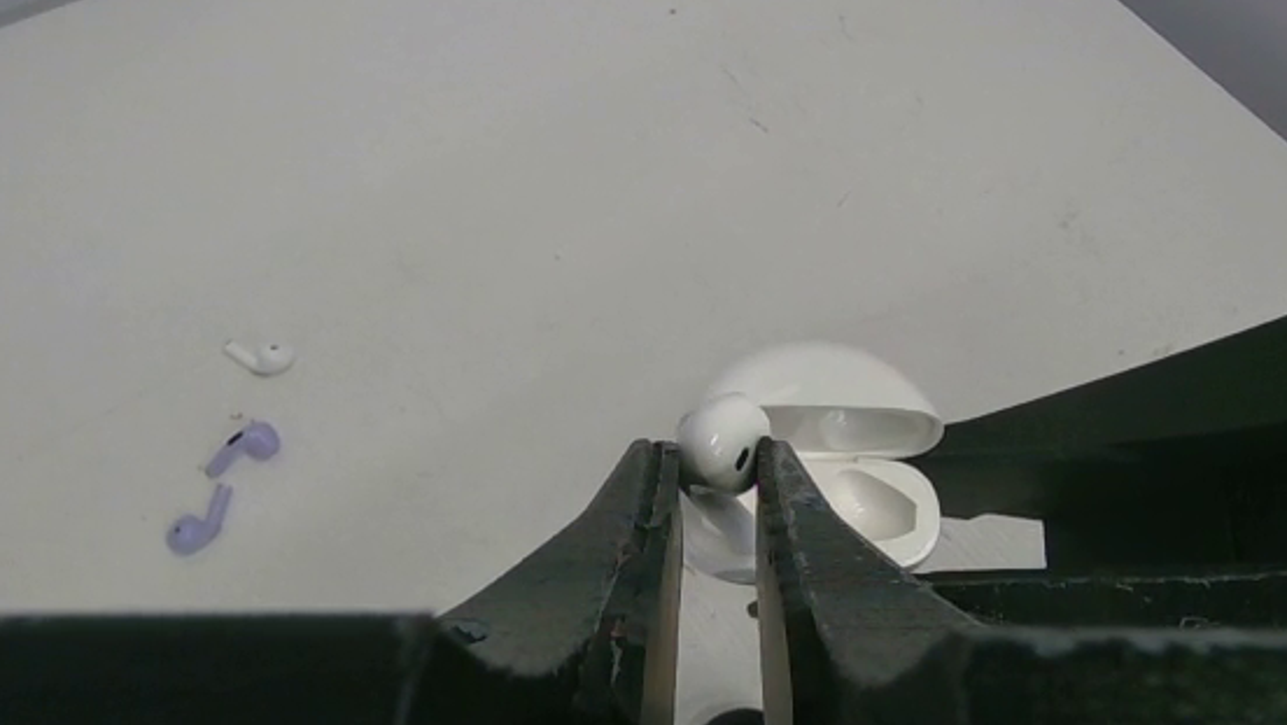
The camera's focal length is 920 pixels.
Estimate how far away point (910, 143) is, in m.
0.550
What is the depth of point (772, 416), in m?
0.164
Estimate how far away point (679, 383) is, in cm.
45.8
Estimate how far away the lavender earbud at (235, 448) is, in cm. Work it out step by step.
Real span ≈ 2.9 cm
Edges: (212, 457), (278, 434)
Span in pixels = √((278 − 212)² + (457 − 434)²) = 70 px
Depth = focal length × real span / span in pixels = 920 × 2.9 / 70 = 38.1 cm
